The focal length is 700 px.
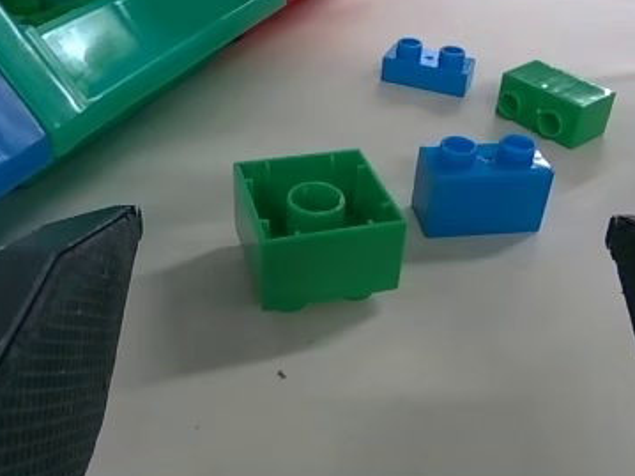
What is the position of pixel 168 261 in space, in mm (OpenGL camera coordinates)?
(-36, -5, -168)

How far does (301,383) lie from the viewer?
14.1 centimetres

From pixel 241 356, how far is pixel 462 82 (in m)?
0.14

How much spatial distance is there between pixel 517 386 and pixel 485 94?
0.14 metres

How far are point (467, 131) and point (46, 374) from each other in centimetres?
18.2

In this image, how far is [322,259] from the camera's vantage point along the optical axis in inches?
5.75

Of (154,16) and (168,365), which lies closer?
(168,365)

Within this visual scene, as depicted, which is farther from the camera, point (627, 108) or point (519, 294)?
point (627, 108)

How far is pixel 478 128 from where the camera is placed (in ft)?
0.76

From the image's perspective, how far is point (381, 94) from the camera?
0.810ft

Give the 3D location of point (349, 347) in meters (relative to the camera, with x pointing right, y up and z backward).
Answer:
(0.007, -0.023, -0.149)

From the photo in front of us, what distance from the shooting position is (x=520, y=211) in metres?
0.18

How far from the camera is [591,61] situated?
27.6 centimetres

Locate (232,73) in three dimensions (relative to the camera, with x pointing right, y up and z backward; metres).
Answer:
(-0.031, 0.061, -0.254)

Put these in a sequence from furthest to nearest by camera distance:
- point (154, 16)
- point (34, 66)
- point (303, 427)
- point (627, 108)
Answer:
point (627, 108) > point (154, 16) > point (34, 66) > point (303, 427)

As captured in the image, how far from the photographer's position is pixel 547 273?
17.1 centimetres

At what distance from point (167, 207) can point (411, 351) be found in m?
0.08

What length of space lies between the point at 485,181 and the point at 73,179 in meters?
0.11

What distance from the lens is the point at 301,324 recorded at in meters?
0.15

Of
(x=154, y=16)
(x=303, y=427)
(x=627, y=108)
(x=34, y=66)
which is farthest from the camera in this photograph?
(x=627, y=108)

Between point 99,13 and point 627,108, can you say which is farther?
point 627,108

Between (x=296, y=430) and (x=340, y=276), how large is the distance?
0.114 feet

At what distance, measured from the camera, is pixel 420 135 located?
0.737 feet
